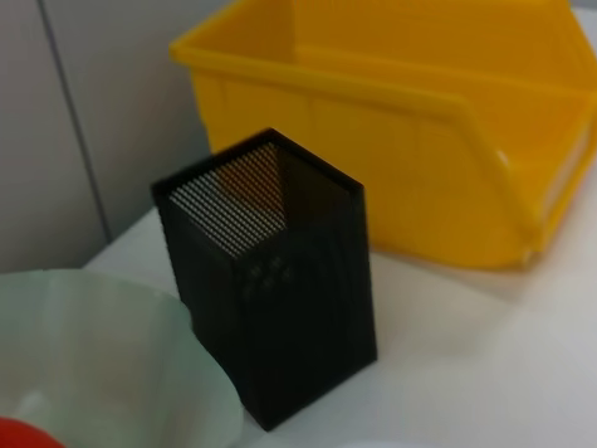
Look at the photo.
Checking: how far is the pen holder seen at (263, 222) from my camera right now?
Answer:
about 40.5 centimeters
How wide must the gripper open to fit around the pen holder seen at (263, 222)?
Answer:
about 9.6 centimeters
